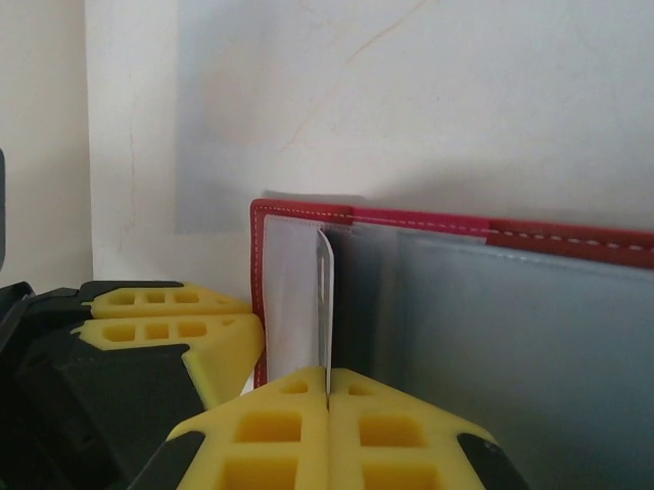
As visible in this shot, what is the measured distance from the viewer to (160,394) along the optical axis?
12.8cm

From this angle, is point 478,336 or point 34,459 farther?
point 34,459

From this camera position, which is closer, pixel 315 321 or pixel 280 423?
pixel 280 423

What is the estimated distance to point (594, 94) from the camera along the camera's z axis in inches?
2.80

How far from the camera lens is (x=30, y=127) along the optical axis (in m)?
0.48

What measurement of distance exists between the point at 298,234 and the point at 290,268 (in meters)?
0.01

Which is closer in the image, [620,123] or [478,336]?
[620,123]

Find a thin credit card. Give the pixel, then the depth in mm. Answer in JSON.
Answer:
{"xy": [325, 296], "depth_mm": 117}

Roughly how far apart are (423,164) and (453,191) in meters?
0.01

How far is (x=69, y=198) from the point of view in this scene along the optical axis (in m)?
0.52

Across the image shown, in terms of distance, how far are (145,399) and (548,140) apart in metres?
0.13

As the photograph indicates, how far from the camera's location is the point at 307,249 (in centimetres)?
13.6

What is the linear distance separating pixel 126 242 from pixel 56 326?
229mm

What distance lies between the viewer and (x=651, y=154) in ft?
0.21

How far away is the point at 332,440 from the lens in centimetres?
6.3

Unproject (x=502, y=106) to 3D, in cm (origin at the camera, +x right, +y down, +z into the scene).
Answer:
(3.7, -2.9, 8.4)

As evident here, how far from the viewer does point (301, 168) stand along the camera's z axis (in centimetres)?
14.2

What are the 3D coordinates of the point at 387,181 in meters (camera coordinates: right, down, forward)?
(0.017, -0.018, 0.111)
